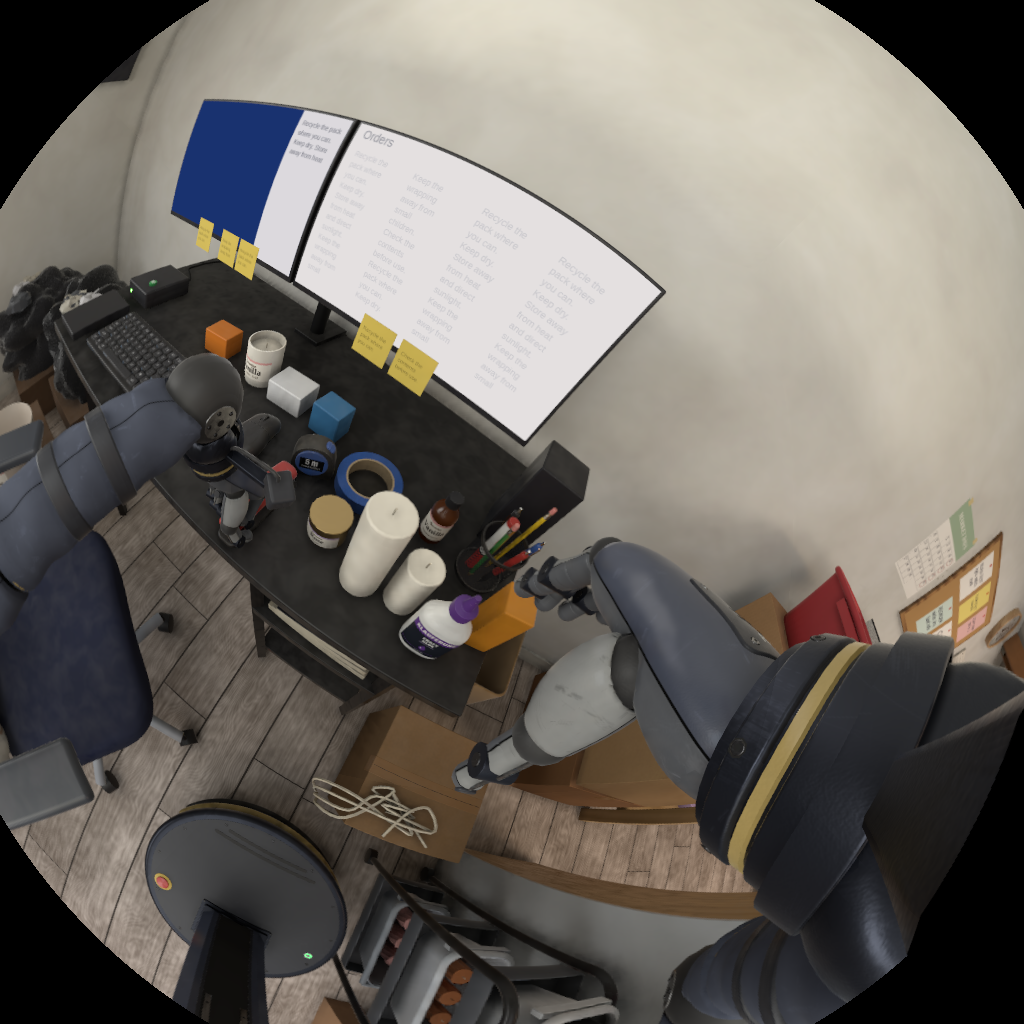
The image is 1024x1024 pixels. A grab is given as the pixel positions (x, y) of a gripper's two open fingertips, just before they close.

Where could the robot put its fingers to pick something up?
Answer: [[354, 509], [416, 545]]

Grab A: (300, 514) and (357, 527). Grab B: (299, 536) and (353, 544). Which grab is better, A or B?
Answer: A

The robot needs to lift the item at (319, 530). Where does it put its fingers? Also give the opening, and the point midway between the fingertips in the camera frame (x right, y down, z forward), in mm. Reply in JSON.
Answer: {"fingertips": [[298, 528], [357, 529]], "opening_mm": 89, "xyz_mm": [-259, 24, 461]}

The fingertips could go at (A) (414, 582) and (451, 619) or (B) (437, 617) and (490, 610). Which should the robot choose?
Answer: B

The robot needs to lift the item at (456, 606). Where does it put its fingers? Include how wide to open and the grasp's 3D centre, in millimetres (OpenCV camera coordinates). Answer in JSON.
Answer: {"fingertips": [[447, 588], [483, 627]], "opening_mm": 58, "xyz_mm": [-50, 104, 373]}

